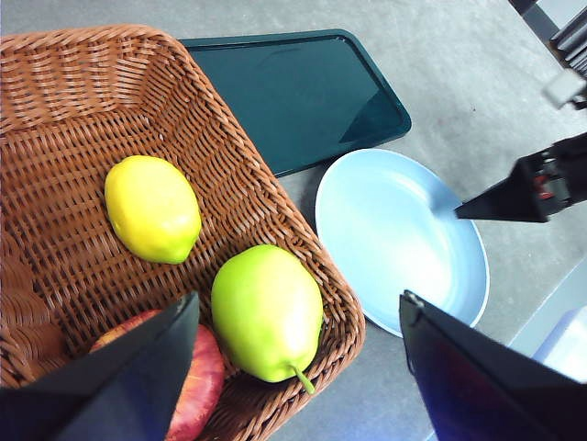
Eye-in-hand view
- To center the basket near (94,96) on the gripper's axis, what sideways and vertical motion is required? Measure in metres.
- left by 0.16 m, then up by 0.05 m
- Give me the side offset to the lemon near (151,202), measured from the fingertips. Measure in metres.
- left by 0.09 m
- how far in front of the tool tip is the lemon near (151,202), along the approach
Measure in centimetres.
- 13 cm
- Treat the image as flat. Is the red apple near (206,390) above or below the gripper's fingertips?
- below
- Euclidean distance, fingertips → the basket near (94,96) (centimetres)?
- 27 cm
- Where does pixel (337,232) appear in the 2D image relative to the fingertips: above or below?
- above
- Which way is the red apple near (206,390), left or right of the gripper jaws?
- left
